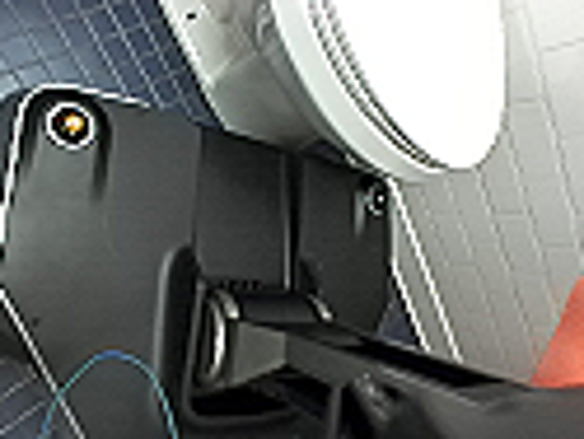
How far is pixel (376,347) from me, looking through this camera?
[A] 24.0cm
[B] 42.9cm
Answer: [B] 42.9cm
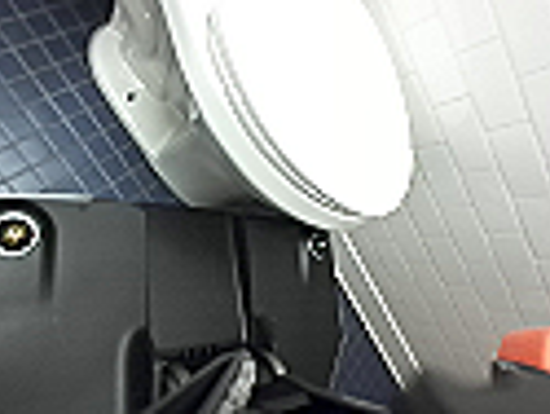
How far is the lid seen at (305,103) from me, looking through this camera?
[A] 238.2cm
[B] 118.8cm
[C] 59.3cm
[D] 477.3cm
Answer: [C] 59.3cm
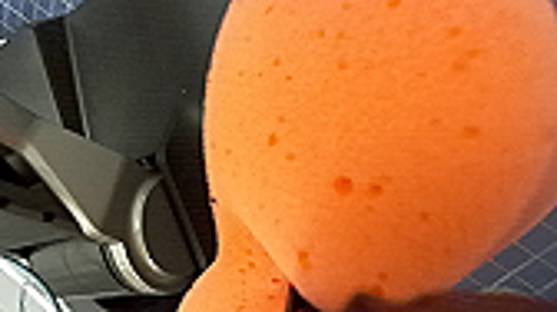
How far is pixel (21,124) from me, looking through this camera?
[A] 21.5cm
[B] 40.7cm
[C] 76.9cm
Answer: [A] 21.5cm
